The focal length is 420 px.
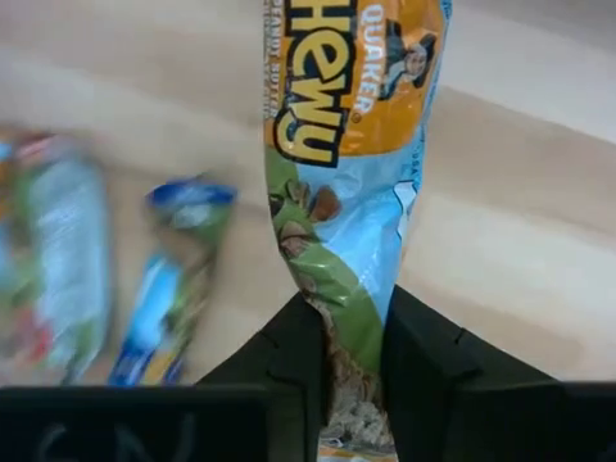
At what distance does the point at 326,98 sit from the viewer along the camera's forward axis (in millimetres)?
75

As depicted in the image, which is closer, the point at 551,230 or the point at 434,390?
the point at 434,390

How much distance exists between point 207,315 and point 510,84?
0.584ft

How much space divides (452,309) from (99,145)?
0.612ft

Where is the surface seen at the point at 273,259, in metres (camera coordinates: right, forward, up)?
(-0.017, 0.205, -0.014)

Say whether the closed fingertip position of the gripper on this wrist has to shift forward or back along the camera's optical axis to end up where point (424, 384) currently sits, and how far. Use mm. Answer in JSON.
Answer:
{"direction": "back", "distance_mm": 38}

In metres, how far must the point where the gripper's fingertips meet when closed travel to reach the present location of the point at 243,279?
0.111

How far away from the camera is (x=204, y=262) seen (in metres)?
0.191

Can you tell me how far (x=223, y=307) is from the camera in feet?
0.712

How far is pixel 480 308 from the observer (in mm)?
197

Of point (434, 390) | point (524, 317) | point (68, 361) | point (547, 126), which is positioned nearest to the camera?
point (434, 390)

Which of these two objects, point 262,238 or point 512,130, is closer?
point 512,130

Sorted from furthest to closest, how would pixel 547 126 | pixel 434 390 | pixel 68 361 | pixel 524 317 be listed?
pixel 68 361
pixel 524 317
pixel 547 126
pixel 434 390

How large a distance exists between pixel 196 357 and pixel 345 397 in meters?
0.160

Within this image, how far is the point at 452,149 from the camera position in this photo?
17.7cm

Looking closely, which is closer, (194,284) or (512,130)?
(512,130)

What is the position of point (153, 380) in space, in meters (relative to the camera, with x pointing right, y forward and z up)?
(-0.076, 0.208, -0.074)

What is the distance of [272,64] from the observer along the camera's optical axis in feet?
0.252

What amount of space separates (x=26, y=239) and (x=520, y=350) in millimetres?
244

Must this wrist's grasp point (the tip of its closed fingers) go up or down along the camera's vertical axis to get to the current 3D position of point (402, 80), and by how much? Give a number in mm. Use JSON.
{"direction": "up", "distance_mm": 46}

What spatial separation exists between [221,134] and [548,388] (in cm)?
17.2

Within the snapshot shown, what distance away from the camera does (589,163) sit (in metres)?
0.170

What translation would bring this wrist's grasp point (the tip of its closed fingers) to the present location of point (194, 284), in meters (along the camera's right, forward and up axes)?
(-0.065, 0.086, -0.007)

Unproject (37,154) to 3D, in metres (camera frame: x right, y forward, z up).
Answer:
(-0.118, 0.183, 0.033)

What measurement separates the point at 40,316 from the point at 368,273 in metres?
0.197

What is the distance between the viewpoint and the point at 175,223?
18.2 cm

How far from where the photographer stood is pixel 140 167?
201 mm
